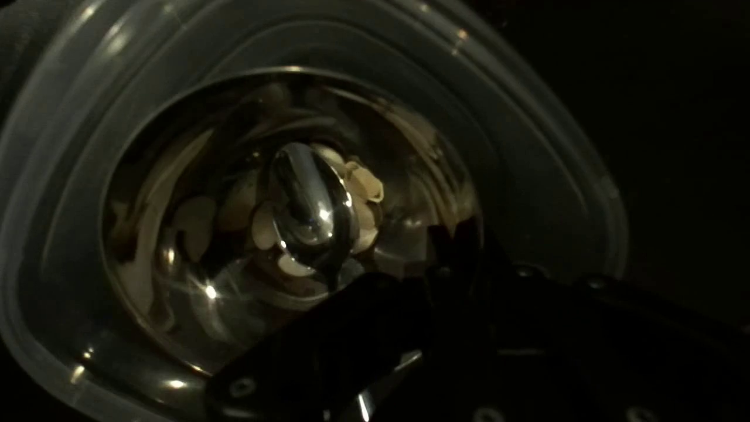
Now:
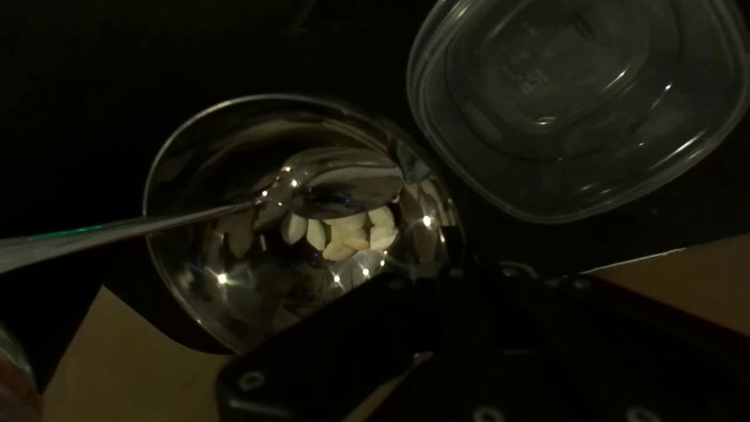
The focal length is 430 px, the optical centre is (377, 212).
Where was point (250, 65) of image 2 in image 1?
out of view
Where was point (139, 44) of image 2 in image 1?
out of view
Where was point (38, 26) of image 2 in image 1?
out of view
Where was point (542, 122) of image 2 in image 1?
hidden
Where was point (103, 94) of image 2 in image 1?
out of view
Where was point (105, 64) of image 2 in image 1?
out of view
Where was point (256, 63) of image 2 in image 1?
out of view
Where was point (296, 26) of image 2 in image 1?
out of view
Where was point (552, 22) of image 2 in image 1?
hidden
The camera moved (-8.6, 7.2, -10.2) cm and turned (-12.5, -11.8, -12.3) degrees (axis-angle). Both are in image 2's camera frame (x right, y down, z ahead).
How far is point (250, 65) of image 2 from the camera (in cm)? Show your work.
Match in image 1: out of view, so can't triangulate
Estimated depth ≈ 35.3 cm
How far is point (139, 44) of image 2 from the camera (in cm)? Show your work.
Match in image 1: out of view, so can't triangulate
Estimated depth ≈ 35.7 cm
